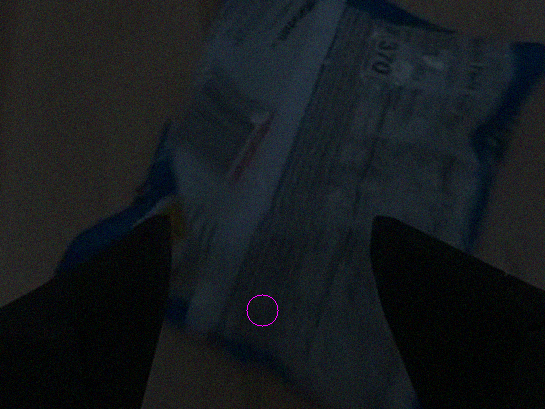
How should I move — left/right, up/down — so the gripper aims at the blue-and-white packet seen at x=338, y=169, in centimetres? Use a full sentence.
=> For a straight-on approach to the blue-and-white packet seen at x=338, y=169, shift the end effector 2.3cm to the right and 0.2cm up.
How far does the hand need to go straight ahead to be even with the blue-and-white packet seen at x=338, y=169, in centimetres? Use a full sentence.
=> The blue-and-white packet seen at x=338, y=169 lies ahead of the gripper tips, along the gripper axis, by 3.7cm.
